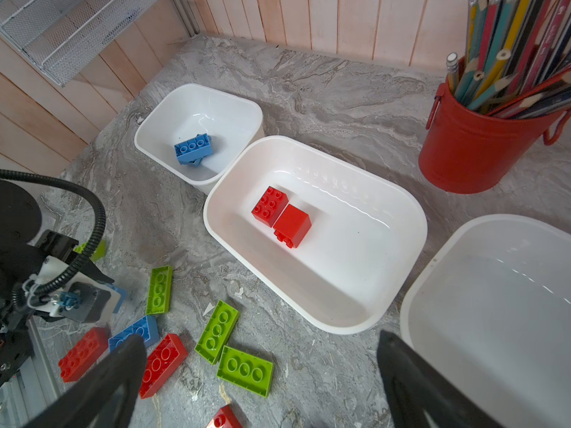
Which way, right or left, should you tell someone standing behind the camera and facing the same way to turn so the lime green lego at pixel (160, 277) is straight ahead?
left
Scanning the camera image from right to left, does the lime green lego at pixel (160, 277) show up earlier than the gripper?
no
